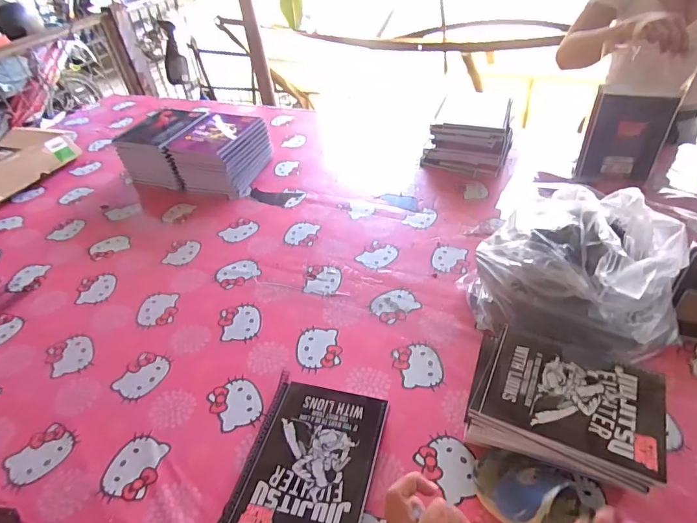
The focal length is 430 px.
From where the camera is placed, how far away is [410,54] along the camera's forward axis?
70.05 inches

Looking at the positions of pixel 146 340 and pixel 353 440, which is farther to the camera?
pixel 146 340

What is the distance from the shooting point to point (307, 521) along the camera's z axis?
499mm

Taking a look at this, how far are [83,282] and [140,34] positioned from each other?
1.39m

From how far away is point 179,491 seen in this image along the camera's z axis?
0.57 m

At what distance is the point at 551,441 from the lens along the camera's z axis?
1.545 ft

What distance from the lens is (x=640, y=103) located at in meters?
0.87

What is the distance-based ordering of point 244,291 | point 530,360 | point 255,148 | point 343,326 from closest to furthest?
point 530,360 < point 343,326 < point 244,291 < point 255,148

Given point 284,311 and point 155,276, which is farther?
point 155,276

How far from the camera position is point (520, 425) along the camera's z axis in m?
0.49

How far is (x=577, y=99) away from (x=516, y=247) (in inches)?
50.83

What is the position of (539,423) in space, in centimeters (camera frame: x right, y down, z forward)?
(22.4, 18.9, 48.8)

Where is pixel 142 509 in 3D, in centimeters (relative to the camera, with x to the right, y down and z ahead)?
(-25.4, 30.7, 55.4)

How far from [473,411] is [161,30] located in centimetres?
208.1

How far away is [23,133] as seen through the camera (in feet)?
3.95

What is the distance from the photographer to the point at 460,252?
2.782ft

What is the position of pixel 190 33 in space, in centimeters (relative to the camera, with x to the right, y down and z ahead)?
(-73.5, -106.8, 207.7)

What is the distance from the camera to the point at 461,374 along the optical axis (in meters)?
0.64

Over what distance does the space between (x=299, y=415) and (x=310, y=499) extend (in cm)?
11.2

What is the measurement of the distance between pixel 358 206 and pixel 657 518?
0.75 m

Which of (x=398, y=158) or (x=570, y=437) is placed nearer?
(x=570, y=437)

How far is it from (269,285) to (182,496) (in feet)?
1.23

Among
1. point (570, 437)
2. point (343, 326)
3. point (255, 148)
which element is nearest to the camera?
point (570, 437)
